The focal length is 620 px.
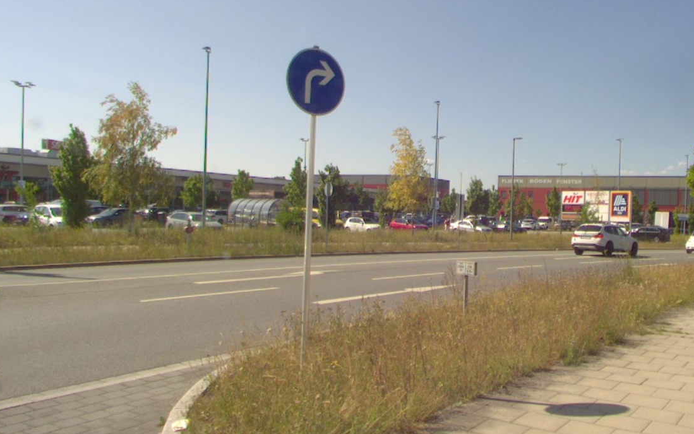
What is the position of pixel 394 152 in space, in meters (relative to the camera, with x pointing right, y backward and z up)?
(3.08, -39.43, 3.97)

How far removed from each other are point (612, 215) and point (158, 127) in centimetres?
4440

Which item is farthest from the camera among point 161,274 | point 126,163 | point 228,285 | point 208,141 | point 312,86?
point 208,141

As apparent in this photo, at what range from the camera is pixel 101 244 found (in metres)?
20.6

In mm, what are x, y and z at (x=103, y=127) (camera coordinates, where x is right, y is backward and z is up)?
(-9606, -25961, 3445)

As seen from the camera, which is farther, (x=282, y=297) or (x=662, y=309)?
(x=282, y=297)

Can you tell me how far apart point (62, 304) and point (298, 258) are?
40.6 feet

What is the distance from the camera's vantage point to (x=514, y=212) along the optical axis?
54631 millimetres

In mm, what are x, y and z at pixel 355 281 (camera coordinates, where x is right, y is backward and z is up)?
(239, -14700, -1464)

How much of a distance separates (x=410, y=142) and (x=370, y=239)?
11.4 metres

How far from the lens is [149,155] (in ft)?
88.0

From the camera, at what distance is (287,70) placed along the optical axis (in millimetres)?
5619

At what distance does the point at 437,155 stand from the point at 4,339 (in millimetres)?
43685

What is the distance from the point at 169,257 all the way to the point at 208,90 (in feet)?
62.1

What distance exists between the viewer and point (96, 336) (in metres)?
8.03

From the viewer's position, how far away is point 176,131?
2722cm

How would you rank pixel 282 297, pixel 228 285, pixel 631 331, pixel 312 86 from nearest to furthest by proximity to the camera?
1. pixel 312 86
2. pixel 631 331
3. pixel 282 297
4. pixel 228 285

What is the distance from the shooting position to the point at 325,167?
139 feet

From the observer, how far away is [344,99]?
5969mm

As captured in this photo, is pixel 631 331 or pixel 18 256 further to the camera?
pixel 18 256

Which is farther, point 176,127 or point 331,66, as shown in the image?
point 176,127

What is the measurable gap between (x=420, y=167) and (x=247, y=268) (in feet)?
75.8

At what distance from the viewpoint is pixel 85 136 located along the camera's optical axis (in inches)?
1224
